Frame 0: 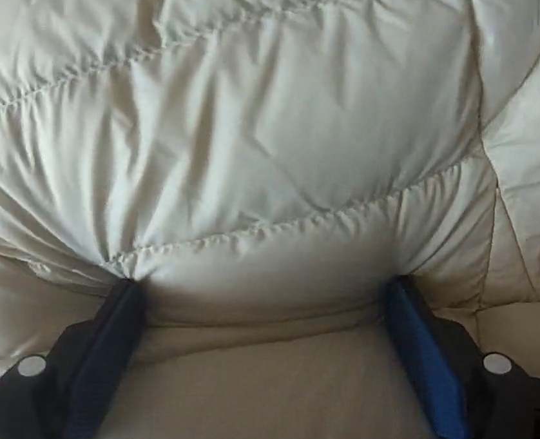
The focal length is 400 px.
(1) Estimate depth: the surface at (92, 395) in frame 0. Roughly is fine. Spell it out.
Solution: seventy-seven millimetres
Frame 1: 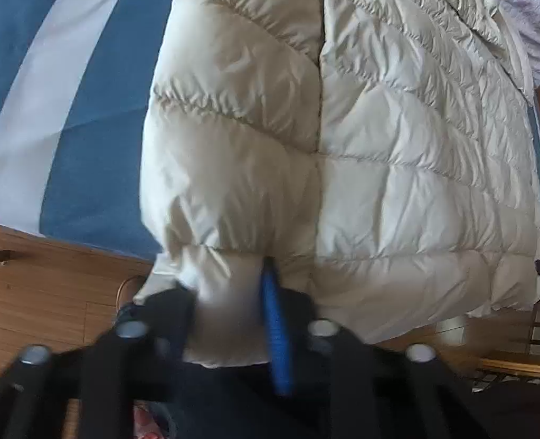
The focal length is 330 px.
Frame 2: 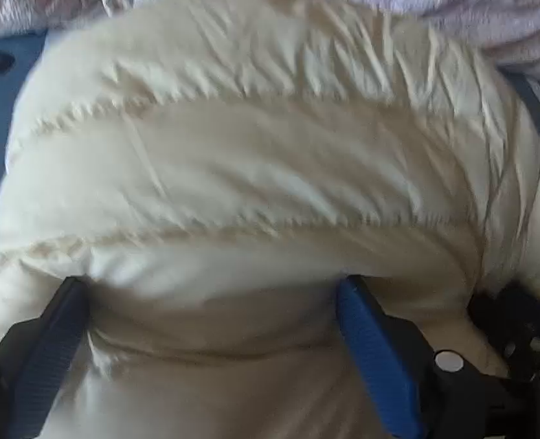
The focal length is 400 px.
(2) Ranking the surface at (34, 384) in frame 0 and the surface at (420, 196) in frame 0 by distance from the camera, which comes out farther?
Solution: the surface at (420, 196) in frame 0
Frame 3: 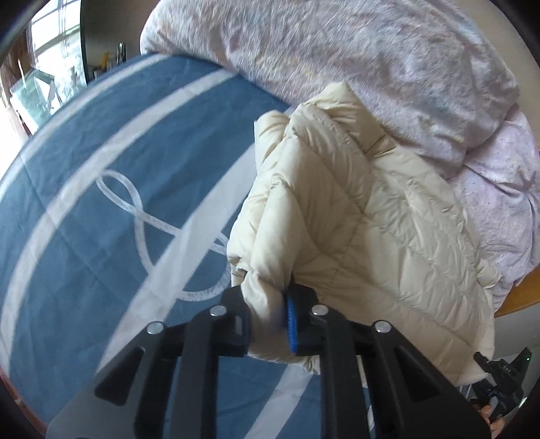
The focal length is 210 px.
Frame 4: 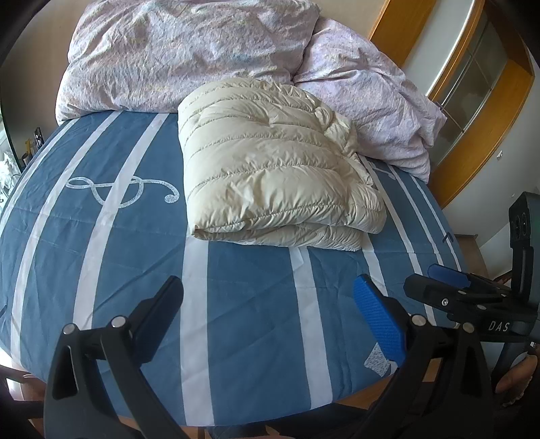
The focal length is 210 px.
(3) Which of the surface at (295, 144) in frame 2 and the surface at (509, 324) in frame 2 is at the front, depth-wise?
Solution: the surface at (295, 144) in frame 2
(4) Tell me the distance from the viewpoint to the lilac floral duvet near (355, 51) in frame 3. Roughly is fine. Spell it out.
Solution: one hundred eighty-eight millimetres
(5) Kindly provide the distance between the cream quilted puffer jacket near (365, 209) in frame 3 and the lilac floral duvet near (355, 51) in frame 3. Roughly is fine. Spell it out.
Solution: two hundred fifteen millimetres
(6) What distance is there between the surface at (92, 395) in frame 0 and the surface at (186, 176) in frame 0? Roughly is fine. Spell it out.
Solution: fifty-six millimetres
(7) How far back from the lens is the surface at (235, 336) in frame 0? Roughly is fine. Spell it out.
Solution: one hundred ten millimetres
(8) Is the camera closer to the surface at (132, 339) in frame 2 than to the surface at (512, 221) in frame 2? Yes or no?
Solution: yes
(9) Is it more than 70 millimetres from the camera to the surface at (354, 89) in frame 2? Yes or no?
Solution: yes
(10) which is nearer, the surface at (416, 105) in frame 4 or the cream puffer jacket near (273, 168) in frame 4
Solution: the cream puffer jacket near (273, 168) in frame 4
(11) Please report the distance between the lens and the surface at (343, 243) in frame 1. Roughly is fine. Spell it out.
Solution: one hundred thirty-seven millimetres
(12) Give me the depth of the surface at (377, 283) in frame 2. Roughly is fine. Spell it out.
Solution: one hundred twenty-five millimetres
